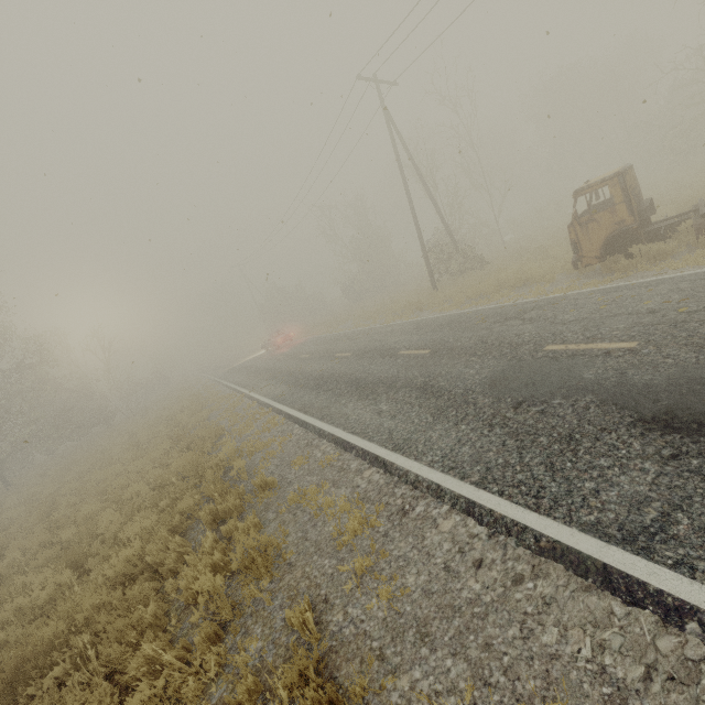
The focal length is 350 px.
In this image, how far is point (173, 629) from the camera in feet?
15.5

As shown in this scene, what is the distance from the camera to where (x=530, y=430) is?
15.6 ft

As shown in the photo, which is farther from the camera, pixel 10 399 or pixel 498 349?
pixel 10 399

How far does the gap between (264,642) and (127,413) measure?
33.5m

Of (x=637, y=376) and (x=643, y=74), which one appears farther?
(x=643, y=74)

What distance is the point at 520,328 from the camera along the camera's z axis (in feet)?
27.5

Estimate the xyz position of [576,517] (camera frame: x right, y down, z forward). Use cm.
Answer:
(212, 155, 333)

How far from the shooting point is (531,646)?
269 cm

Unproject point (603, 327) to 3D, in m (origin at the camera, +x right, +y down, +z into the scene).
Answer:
(4.62, -0.46, 6.50)

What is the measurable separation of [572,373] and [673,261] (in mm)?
5855

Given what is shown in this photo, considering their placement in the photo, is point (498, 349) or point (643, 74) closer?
point (498, 349)

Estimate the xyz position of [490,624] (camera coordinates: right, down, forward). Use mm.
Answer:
(1163, 2284, 2965)

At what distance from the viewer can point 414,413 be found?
268 inches

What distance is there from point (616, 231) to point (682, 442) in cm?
850

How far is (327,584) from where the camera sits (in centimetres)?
414

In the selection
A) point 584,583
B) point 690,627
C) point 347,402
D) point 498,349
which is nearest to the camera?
point 690,627

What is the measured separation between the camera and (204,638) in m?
3.98

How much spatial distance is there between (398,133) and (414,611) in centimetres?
2177

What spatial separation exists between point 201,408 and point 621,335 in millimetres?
17828

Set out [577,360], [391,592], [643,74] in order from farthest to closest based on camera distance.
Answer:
1. [643,74]
2. [577,360]
3. [391,592]

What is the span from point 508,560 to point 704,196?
1565 centimetres
